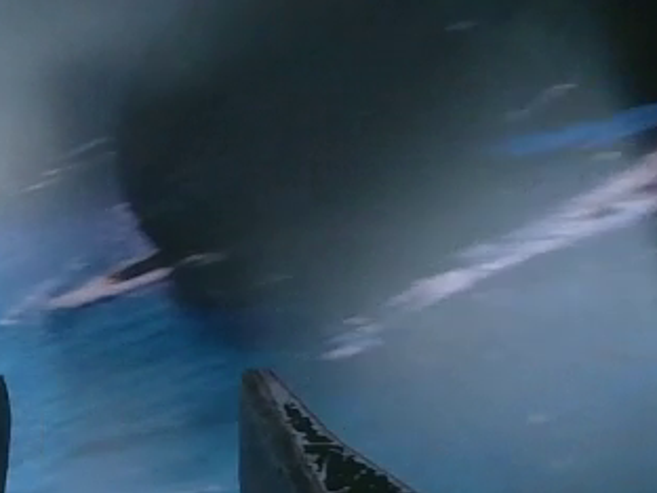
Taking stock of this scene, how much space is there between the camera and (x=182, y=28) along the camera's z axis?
15.7cm

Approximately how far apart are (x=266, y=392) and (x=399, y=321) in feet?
0.16

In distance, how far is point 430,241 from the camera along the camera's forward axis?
6.79 inches

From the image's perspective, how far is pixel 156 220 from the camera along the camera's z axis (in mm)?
164

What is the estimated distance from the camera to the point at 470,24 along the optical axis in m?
0.16

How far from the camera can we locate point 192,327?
17.0 centimetres

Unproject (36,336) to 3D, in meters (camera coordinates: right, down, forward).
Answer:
(-0.056, 0.017, 0.167)

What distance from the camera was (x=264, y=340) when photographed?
0.17m

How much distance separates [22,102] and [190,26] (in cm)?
3.3

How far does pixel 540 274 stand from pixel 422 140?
0.03m

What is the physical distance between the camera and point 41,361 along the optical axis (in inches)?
6.61

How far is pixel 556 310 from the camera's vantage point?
0.18 metres

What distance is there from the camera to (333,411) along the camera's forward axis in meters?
0.18

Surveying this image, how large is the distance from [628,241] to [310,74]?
2.61 inches

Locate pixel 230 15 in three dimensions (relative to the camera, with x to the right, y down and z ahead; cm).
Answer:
(-1.8, -4.0, 15.8)

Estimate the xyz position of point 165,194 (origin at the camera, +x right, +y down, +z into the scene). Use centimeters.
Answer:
(-3.0, -0.9, 16.4)

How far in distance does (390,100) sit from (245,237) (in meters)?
0.04

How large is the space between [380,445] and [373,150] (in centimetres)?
5.8
